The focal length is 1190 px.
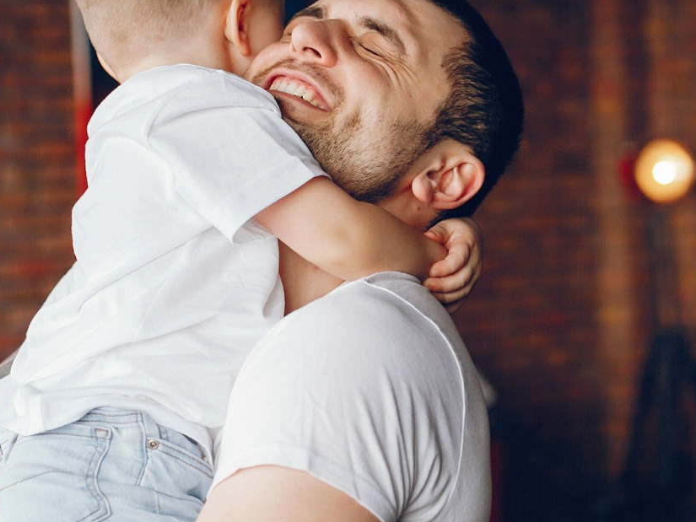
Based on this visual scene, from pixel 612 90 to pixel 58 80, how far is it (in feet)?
7.32

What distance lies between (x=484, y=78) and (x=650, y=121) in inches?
142

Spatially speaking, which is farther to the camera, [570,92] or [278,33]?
[570,92]

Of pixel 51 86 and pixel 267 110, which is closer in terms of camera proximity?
pixel 267 110

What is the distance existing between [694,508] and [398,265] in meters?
3.77

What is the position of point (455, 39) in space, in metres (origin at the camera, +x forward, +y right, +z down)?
(1.35, 0.12, -0.25)

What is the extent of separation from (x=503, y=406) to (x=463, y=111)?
3318 mm

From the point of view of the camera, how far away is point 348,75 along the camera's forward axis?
1265mm

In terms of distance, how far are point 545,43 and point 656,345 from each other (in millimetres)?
1248

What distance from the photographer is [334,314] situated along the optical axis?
1.04 meters

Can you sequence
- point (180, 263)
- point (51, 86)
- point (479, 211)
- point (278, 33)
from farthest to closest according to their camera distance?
point (479, 211), point (51, 86), point (278, 33), point (180, 263)

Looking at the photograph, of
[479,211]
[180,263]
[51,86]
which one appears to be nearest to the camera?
[180,263]

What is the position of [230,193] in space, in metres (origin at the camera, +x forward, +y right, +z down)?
(1.17, -0.12, -0.07)

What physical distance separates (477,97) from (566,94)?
3.45 metres

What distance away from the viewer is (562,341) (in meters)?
4.70

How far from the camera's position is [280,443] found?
0.95 m

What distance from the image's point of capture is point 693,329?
15.3 feet

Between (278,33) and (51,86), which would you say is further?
(51,86)

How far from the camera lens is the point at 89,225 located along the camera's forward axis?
127cm

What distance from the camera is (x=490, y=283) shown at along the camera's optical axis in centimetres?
447

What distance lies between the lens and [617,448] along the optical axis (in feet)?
15.7

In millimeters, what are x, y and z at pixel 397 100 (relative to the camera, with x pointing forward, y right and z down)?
(1287, 54, -174)

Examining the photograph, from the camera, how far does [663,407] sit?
4282mm
